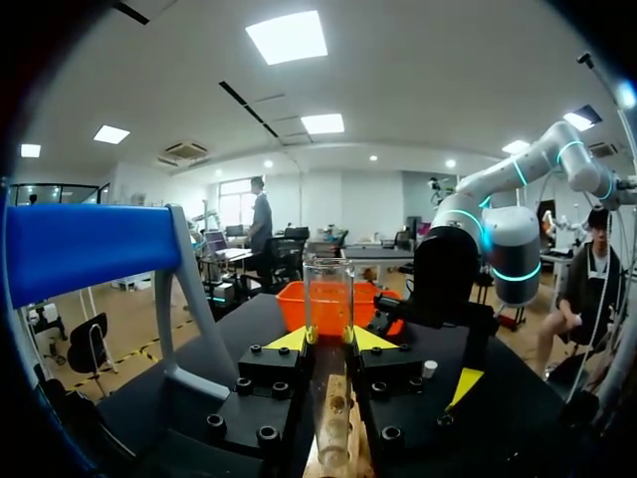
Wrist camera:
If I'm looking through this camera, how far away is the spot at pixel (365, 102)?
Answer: approx. 88.3 inches
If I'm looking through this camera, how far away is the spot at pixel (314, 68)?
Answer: approx. 61.6 inches
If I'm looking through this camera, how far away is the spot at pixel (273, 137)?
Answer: approx. 128.8 inches
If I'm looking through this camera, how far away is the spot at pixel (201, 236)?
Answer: approx. 94.4 inches
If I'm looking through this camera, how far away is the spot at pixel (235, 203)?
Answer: approx. 219.9 inches
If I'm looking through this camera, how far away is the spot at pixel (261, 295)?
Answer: approx. 28.3 inches
